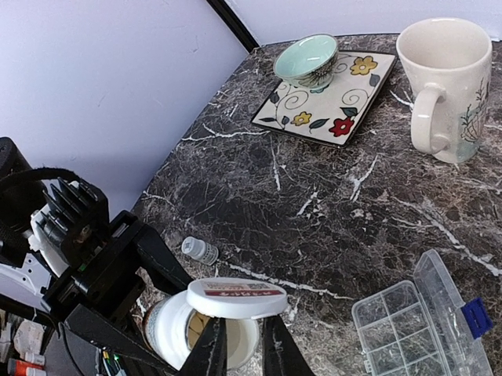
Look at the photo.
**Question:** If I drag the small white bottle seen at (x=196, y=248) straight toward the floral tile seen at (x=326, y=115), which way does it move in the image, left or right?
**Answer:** Right.

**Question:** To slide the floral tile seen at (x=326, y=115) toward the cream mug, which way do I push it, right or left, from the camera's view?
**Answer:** Right.

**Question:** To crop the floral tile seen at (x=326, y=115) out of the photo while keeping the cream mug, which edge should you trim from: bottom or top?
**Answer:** Bottom.

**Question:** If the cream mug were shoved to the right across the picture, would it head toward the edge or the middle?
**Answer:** The edge.

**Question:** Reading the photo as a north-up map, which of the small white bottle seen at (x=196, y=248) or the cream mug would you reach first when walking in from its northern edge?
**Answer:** The cream mug.

